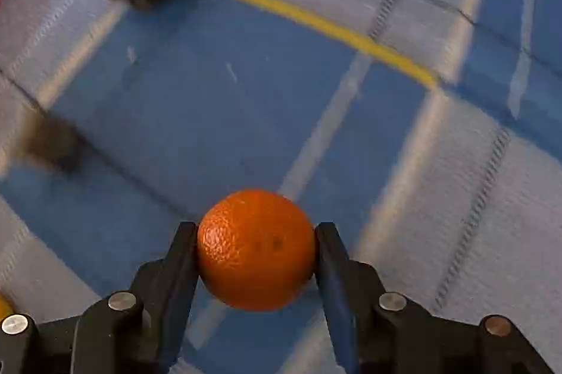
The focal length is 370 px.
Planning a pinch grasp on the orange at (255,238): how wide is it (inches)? approximately 1.4 inches
